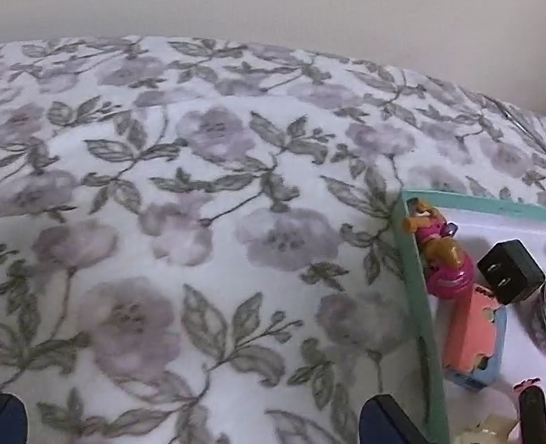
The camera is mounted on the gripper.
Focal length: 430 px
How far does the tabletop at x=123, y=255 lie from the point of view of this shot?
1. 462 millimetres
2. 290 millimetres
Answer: 2
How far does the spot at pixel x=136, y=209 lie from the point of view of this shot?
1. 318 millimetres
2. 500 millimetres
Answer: 1
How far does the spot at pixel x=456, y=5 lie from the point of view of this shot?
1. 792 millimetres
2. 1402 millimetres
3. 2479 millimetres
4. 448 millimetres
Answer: 4
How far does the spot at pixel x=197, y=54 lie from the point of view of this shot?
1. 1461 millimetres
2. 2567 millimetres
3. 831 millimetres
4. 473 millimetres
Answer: 4
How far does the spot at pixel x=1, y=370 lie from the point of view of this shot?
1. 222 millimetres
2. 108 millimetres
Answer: 1
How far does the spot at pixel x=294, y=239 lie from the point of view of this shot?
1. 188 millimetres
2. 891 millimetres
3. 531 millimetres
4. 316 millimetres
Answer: 4
